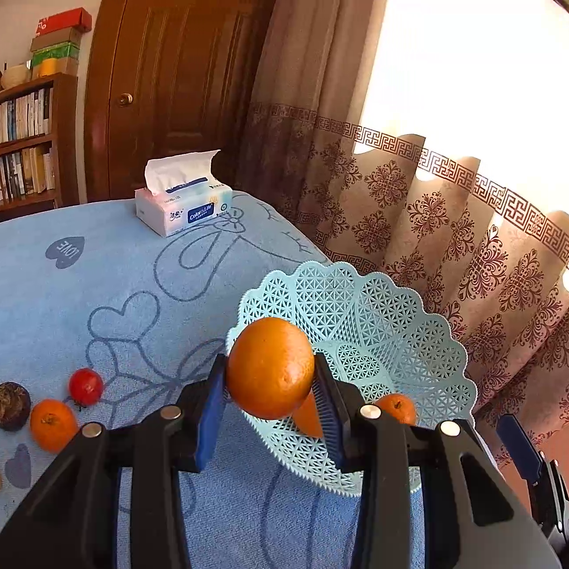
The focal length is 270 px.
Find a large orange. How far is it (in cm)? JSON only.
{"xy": [270, 369], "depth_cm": 9.8}
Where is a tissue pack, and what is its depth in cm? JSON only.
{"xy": [183, 206], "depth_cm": 34.3}
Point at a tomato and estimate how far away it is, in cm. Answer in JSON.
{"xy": [86, 386], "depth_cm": 15.6}
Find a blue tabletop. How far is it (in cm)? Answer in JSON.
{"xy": [53, 299], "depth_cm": 22.3}
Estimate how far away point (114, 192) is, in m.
1.130
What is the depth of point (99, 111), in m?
0.855
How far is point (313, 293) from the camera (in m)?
0.266
